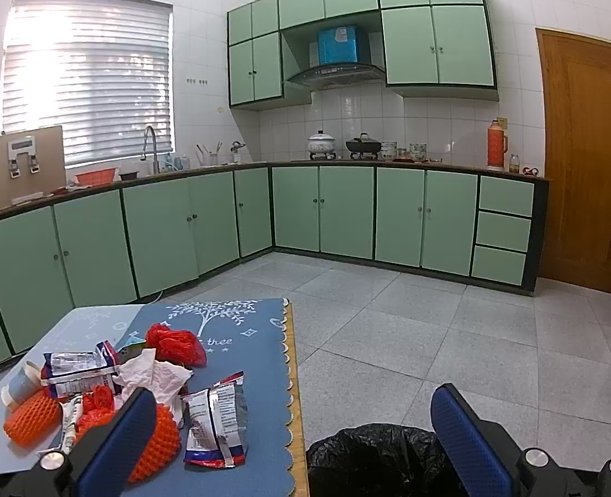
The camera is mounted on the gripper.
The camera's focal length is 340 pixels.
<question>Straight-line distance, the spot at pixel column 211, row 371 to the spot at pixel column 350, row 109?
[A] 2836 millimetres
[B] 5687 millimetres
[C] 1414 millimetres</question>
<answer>[A] 2836 millimetres</answer>
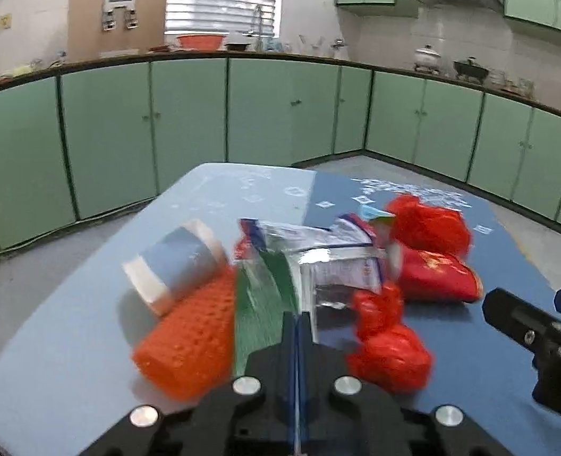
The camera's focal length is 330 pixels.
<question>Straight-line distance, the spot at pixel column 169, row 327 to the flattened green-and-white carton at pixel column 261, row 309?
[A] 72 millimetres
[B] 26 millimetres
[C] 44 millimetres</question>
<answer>[A] 72 millimetres</answer>
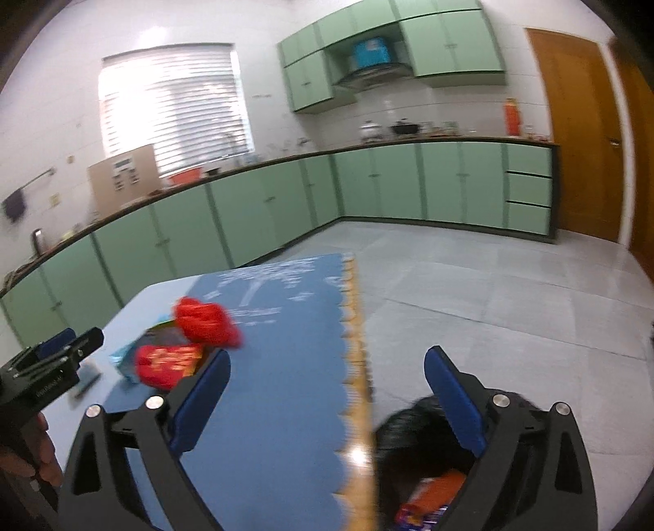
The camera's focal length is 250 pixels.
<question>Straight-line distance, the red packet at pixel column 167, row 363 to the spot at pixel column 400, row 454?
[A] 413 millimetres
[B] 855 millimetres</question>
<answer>[A] 413 millimetres</answer>
